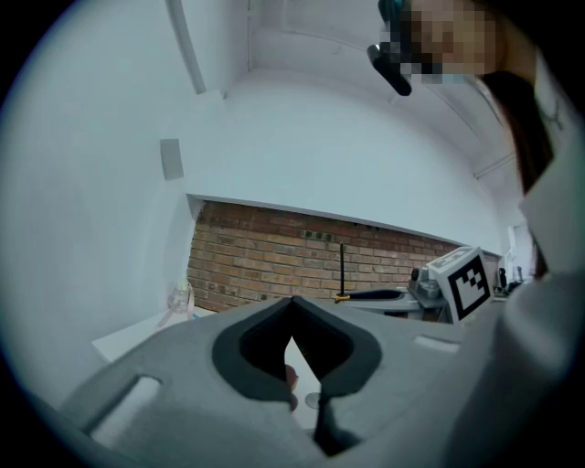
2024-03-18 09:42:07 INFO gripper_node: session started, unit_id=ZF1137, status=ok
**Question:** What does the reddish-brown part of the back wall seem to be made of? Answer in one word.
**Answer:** Brick

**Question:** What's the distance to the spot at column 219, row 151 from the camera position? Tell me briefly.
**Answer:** Somewhere near 727 millimeters.

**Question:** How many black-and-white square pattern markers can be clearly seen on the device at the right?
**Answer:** Just one

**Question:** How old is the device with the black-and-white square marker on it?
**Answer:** I can't tell its age from a photo.

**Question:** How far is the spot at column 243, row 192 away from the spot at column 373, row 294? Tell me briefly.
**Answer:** I'd say 722 millimeters.

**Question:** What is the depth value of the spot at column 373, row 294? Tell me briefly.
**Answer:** That's 181 millimeters.

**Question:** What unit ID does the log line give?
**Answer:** The log line gives the unit ID as ZF1137.

